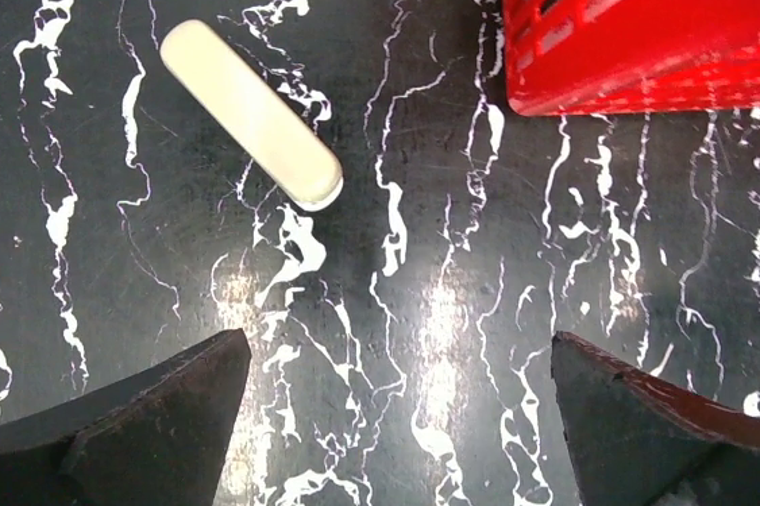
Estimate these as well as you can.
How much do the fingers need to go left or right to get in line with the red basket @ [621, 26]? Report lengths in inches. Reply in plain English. The horizontal offset in the image from the tool tip to the red basket @ [621, 26] is 3 inches right.
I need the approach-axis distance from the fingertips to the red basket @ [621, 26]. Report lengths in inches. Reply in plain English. The gripper's remaining advance to be level with the red basket @ [621, 26] is 3 inches.
